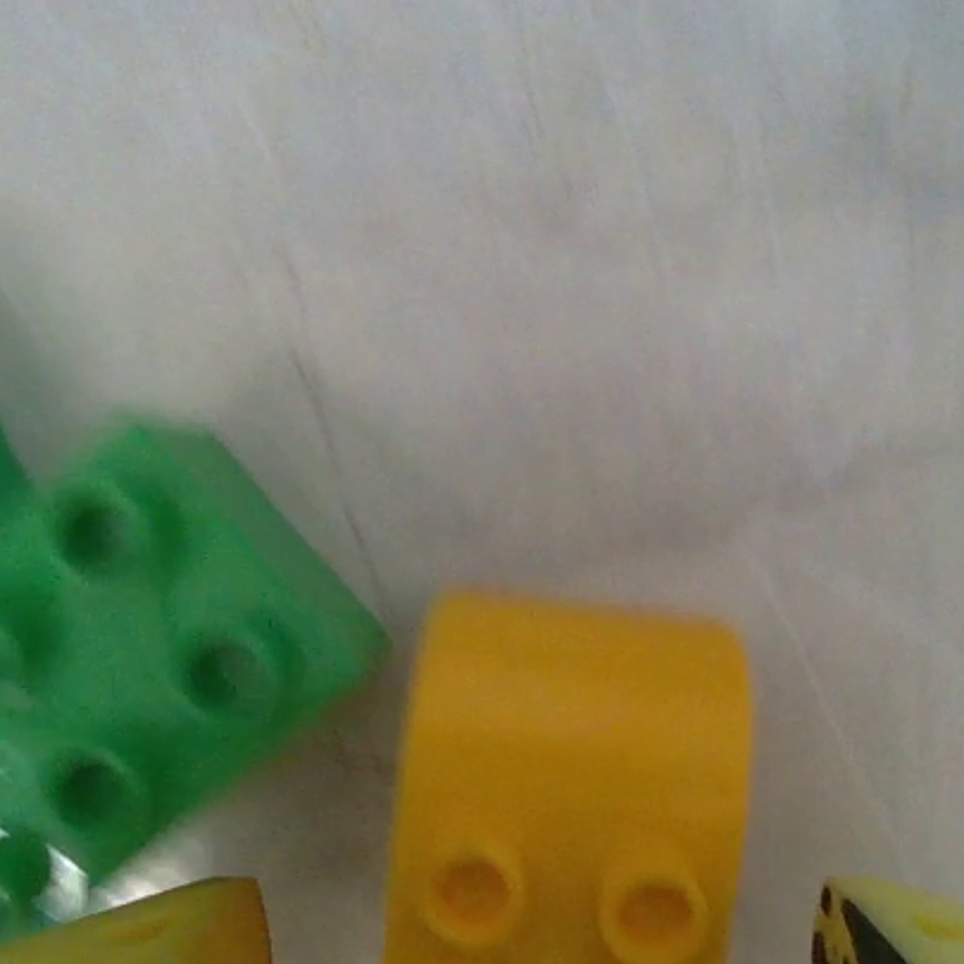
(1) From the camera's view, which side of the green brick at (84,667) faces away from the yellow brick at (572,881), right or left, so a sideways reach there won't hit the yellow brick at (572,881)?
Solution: left
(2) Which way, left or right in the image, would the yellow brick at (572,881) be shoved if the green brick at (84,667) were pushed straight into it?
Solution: right
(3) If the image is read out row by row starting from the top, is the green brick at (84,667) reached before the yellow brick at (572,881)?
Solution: yes
